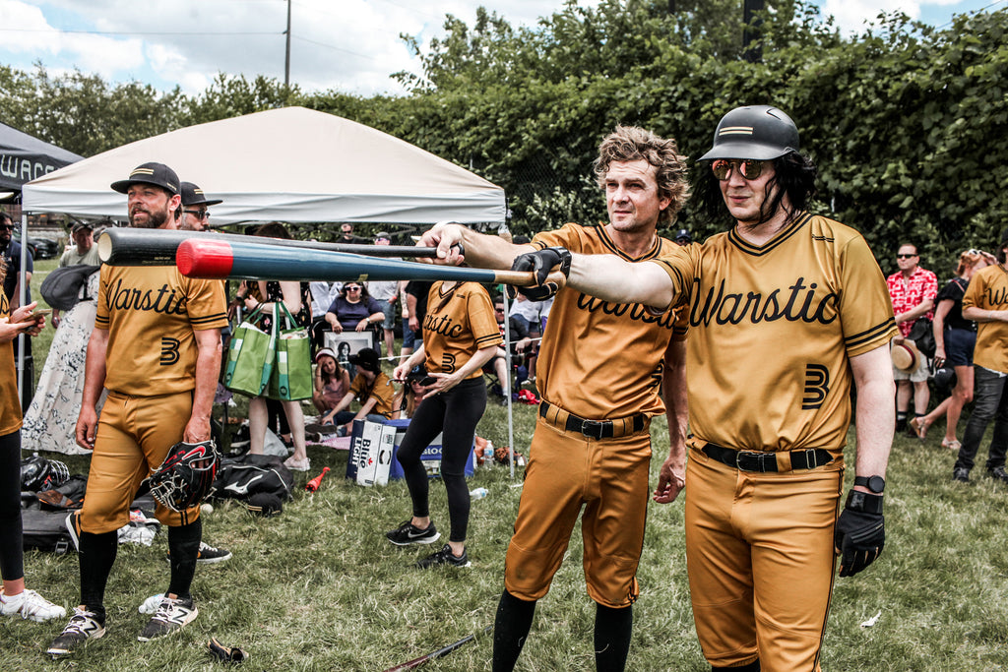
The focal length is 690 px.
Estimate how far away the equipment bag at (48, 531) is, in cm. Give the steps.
Edges: (22, 542), (72, 542)
Actual span ~ 32.3 cm
Apparent span = 72 - 22 = 50 px
Distance from the camera = focal length * actual span / apparent span = 690 * 32.3 / 50 = 445.7 cm
